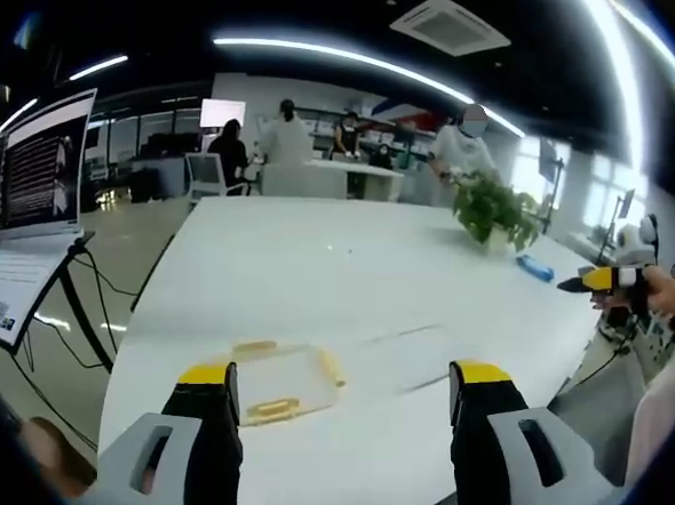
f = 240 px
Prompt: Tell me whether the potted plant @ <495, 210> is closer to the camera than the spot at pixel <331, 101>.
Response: Yes

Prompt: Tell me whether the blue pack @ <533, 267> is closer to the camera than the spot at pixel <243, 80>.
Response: Yes

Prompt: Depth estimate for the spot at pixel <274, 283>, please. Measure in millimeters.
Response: 479 millimeters

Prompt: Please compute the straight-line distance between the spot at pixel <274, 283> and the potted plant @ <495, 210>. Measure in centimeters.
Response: 75.1 centimeters

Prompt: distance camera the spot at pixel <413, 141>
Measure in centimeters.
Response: 424.8 centimeters

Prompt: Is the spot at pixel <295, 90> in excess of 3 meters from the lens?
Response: Yes

